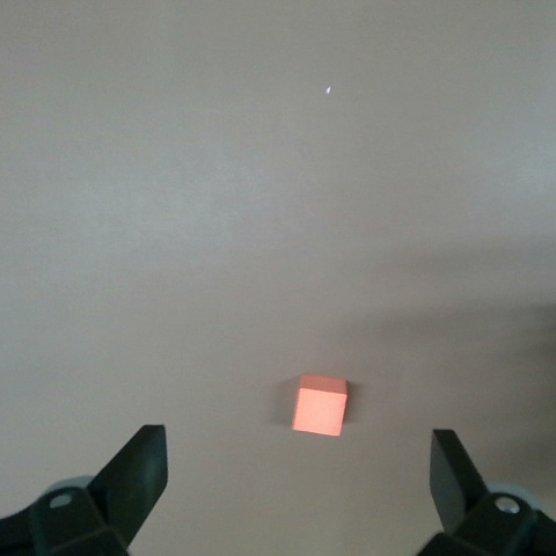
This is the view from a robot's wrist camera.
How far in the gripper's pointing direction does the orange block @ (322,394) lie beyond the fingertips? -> About 42.2 cm along the axis.
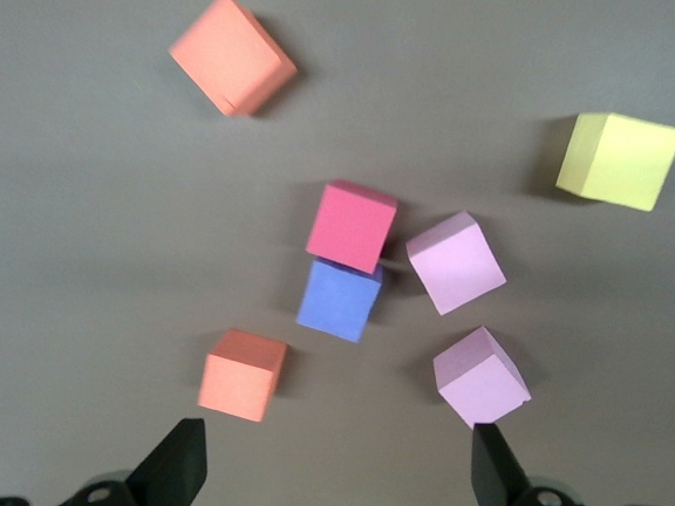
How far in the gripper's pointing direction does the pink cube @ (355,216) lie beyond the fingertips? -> About 22.2 cm along the axis.
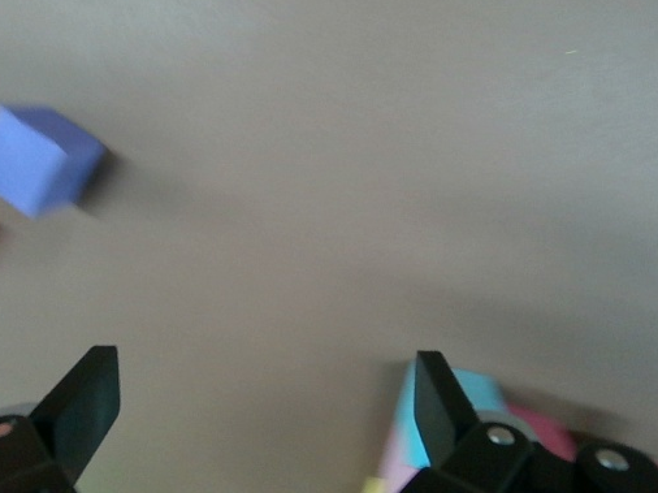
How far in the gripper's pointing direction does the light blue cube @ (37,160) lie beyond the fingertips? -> About 21.4 cm along the axis.
